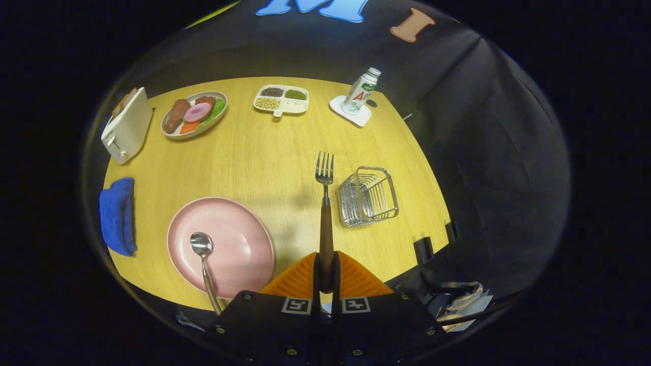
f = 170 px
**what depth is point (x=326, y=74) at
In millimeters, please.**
around 531 millimetres

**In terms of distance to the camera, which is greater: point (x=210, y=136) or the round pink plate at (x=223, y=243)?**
point (x=210, y=136)

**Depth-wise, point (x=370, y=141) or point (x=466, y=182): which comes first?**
point (x=370, y=141)

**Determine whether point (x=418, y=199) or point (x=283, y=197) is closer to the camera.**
point (x=283, y=197)

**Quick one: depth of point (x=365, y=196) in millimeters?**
around 353 millimetres

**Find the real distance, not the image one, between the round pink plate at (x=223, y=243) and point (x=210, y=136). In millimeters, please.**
around 280 millimetres

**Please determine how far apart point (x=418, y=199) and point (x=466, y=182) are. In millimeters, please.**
around 434 millimetres

